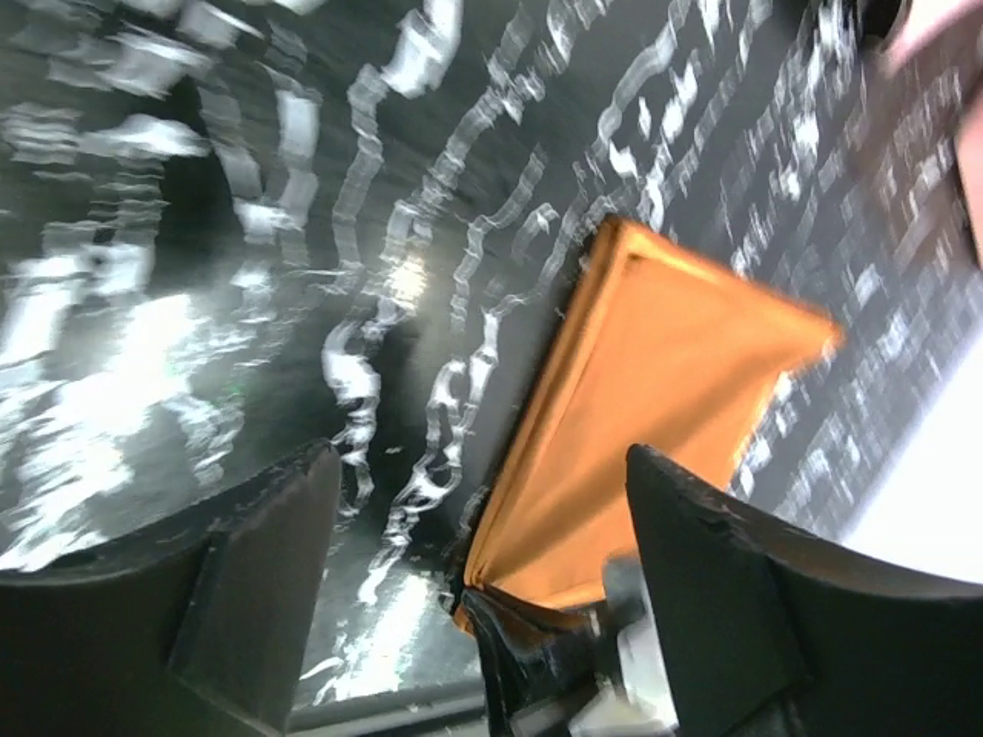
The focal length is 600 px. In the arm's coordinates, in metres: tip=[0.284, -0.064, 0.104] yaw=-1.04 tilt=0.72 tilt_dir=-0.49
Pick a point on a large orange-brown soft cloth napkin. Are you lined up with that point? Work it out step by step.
Large orange-brown soft cloth napkin: pixel (670, 353)
Going straight down, the gripper lands at: (332, 321)
Gap right in the picture ≈ 0.194 m
Gap up in the picture ≈ -0.067 m
Picture right, in the arm's axes = (cos(yaw), sin(yaw)) = (cos(-1.04), sin(-1.04)) = (0.506, -0.862)
Picture up, in the arm's axes = (-sin(yaw), cos(yaw)) = (0.862, 0.506)
Move = gap right · picture right + gap up · picture up = 0.194 · (0.506, -0.862) + (-0.067) · (0.862, 0.506) = (0.040, -0.201) m
Goal = tip + move = (0.284, -0.064) + (0.040, -0.201) = (0.324, -0.265) m
Length of the move = √(0.040² + (-0.201)²) = 0.205 m
Lined up (within 0.02 m)? 0.205 ≥ 0.02, so no
